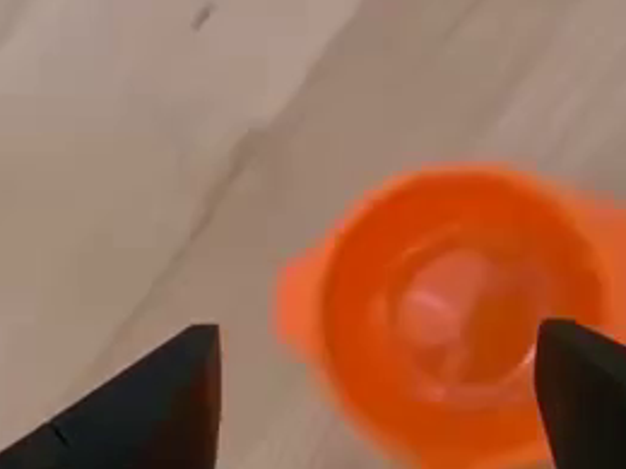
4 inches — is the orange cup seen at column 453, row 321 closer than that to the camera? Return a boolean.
False
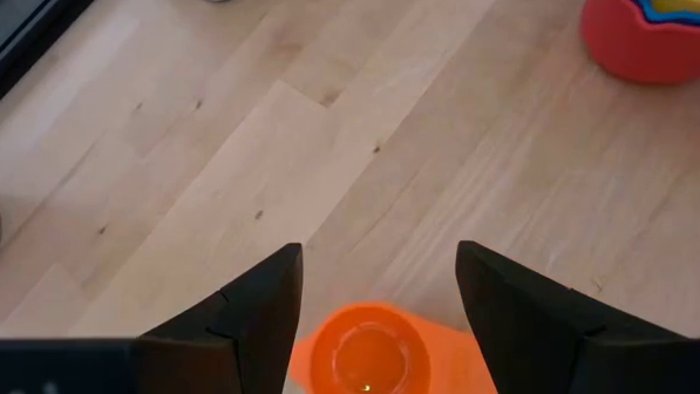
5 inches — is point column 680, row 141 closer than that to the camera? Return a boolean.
False
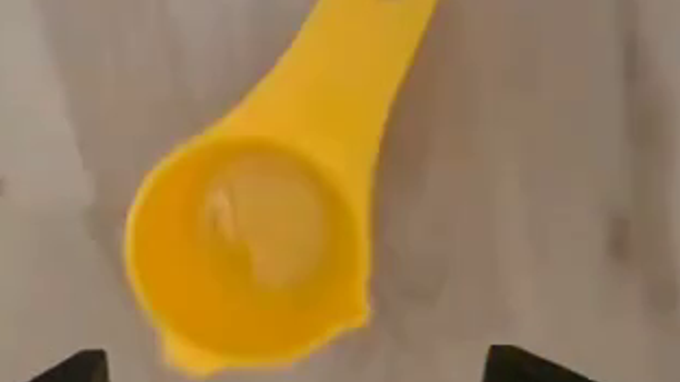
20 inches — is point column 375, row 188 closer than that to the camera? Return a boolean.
True
